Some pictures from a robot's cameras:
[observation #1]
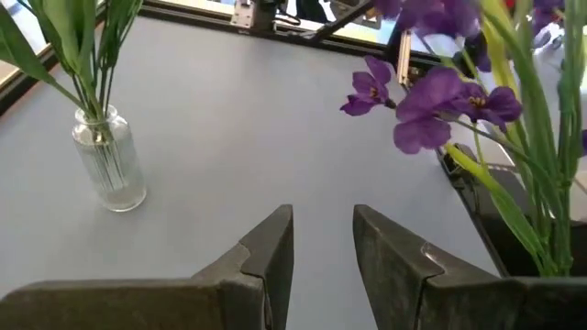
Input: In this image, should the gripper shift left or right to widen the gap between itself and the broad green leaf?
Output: right
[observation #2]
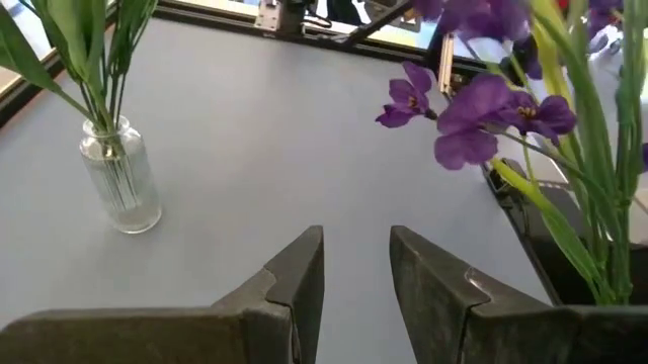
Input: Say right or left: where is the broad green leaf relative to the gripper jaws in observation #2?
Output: left
